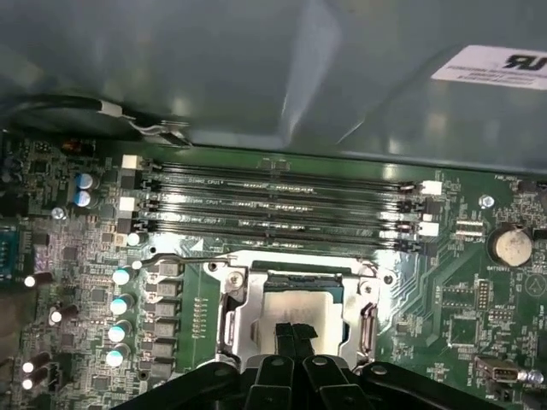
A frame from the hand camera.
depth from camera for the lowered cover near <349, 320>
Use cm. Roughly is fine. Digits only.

18

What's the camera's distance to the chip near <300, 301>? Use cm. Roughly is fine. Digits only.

17

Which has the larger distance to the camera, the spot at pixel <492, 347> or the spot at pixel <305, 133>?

spot at pixel <492, 347>

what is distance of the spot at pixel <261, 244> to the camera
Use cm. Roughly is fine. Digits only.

18

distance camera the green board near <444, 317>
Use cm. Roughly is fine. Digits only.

18

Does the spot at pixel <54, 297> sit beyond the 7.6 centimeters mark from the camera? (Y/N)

Y.

